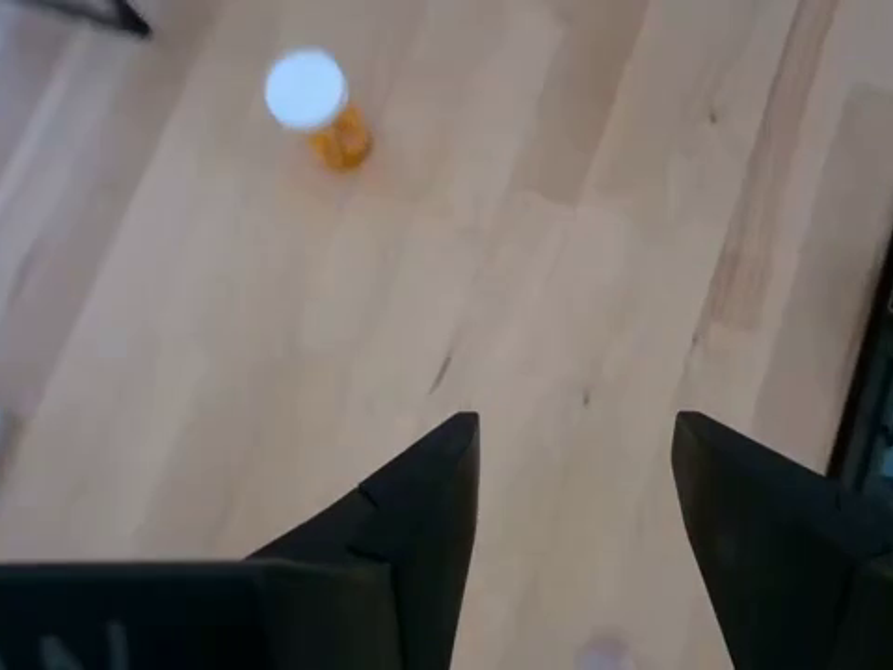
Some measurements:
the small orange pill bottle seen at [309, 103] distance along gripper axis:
261 mm.
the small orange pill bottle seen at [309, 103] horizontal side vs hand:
Left.
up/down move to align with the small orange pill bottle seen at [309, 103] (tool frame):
Up by 66 mm.
